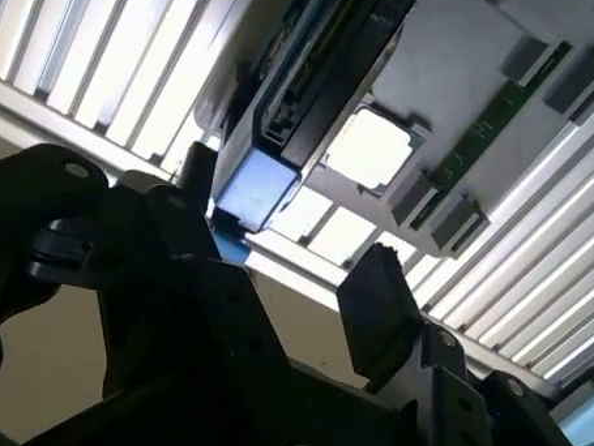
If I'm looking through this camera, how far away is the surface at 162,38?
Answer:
30.5 centimeters
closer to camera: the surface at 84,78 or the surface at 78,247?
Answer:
the surface at 78,247
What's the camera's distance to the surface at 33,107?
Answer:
32.2 centimeters
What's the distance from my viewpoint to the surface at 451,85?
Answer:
31.6 centimeters
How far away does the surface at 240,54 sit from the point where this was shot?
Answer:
30.5 centimeters
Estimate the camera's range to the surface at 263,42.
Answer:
30.2 centimeters
